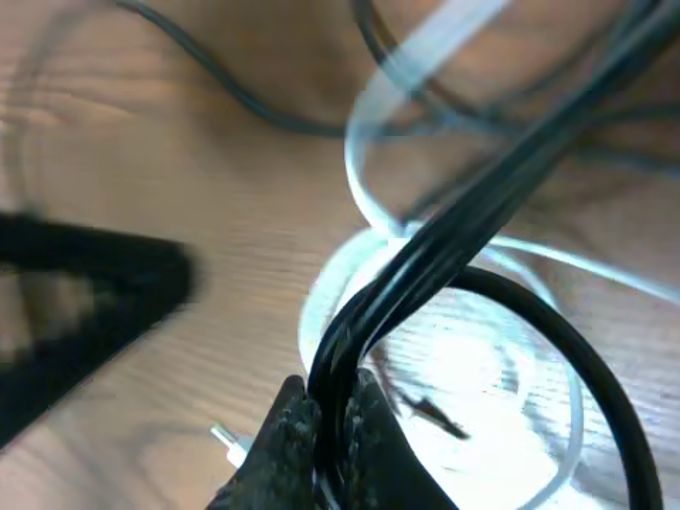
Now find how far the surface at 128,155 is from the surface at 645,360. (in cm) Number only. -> 27.3
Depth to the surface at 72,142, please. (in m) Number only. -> 0.294
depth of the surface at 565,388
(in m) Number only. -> 0.170
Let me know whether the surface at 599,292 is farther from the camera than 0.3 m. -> No.
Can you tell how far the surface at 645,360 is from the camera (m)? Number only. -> 0.159
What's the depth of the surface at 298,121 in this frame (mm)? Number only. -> 214
